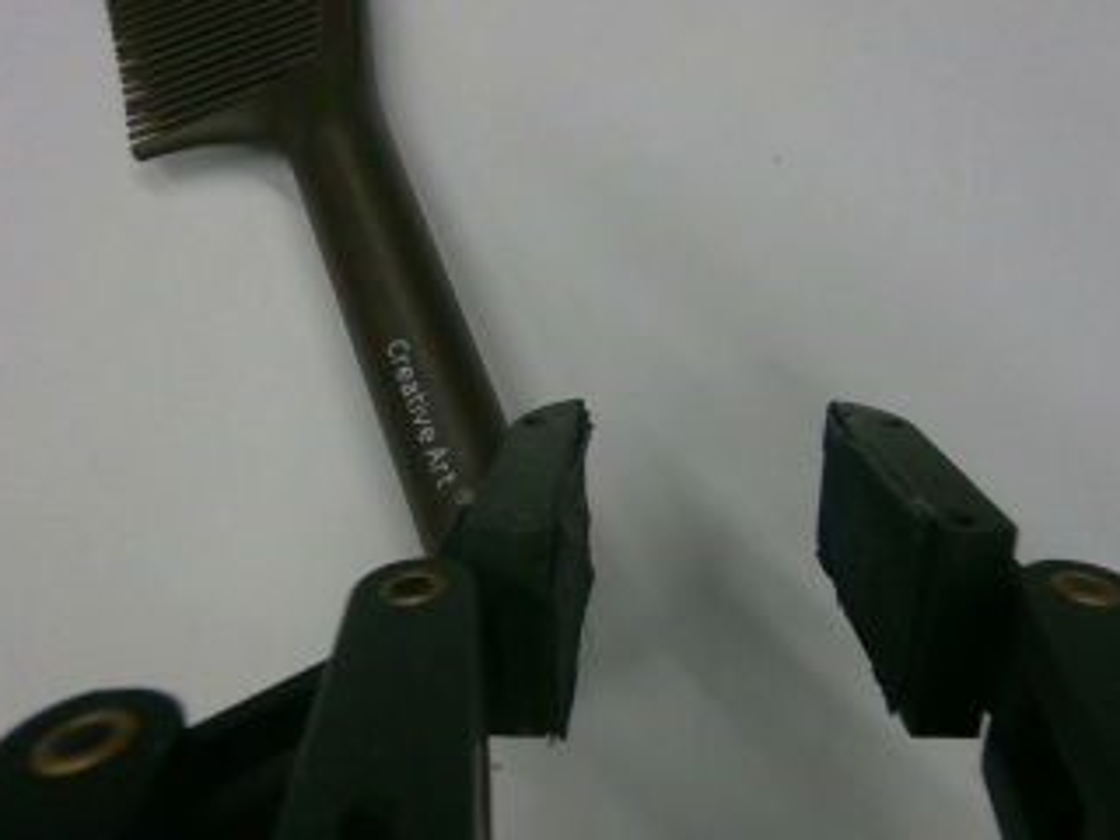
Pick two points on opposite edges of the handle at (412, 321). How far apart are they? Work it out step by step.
True size ≈ 1.7 cm
Edge pixels: (355, 341), (457, 306)
Size in the image = sqrt((457 - 355)^2 + (341 - 306)^2) = 108 px
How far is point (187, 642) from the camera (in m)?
0.121
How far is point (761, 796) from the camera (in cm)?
12.2
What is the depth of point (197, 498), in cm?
12.7
